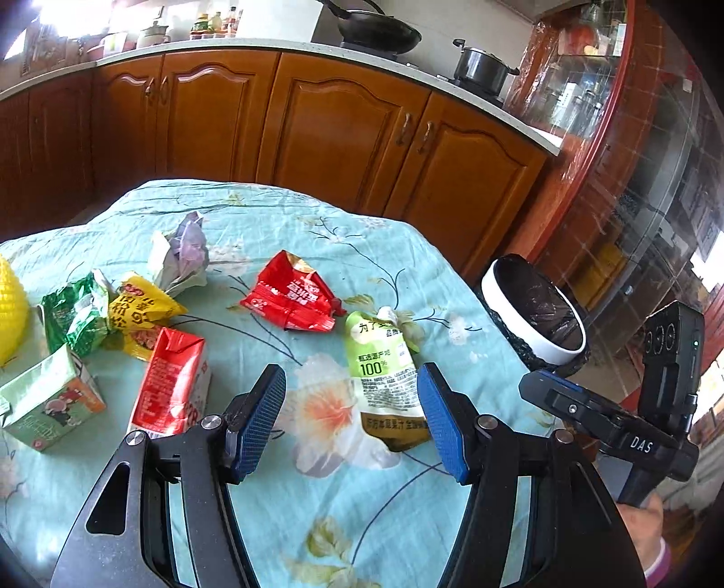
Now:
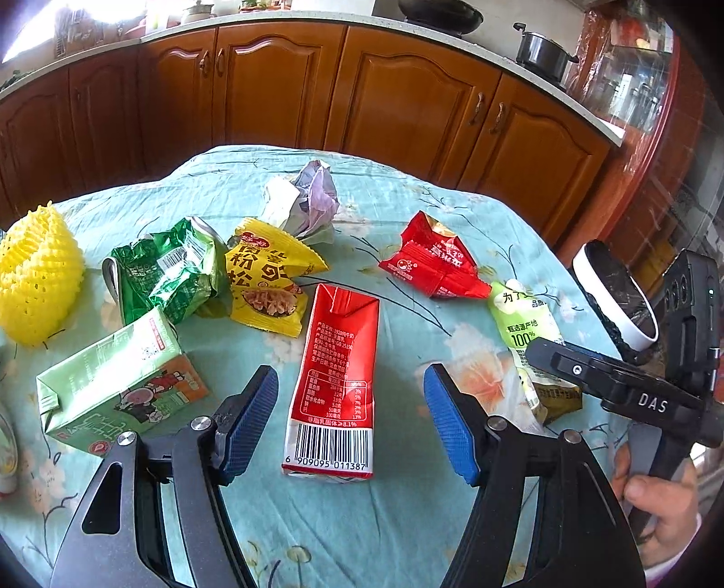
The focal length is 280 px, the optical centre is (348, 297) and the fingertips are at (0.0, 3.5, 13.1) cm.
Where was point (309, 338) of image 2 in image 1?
[149, 368]
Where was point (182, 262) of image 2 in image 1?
[90, 306]
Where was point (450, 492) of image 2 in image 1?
[278, 502]
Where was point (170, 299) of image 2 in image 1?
[79, 336]
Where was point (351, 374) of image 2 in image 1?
[175, 396]
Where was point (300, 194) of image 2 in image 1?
[175, 245]
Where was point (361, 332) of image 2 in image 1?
[187, 364]
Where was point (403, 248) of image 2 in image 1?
[255, 288]
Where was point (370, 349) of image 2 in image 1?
[191, 378]
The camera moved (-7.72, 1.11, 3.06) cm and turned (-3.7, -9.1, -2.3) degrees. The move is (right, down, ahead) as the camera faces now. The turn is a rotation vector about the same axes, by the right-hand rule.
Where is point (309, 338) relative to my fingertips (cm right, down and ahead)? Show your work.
Match in image 1: (149, 368)
Lens distortion: too large to triangulate
Depth ≈ 11.3 cm
Right of the camera = (x − centre x) × depth / focal length = (309 − 348) × 11.3 / 280 = -1.6 cm
Down from the camera = (y − centre y) × depth / focal length = (338 − 297) × 11.3 / 280 = 1.7 cm
Offset = (right, down, depth) − fingertips = (-1.6, 1.7, 11.3) − (0.0, 3.5, 13.1) = (-1.6, -1.8, -1.8) cm
Between the fingers? no
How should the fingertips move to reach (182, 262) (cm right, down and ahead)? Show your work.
Match in image 1: (90, 306)
Lens distortion: too large to triangulate
Depth ≈ 15.3 cm
Right of the camera ≈ -10.4 cm
Down from the camera ≈ -2.2 cm
Offset = (right, down, depth) − fingertips = (-10.4, -2.2, 15.3) − (0.0, 3.5, 13.1) = (-10.4, -5.7, 2.2) cm
Between the fingers? no
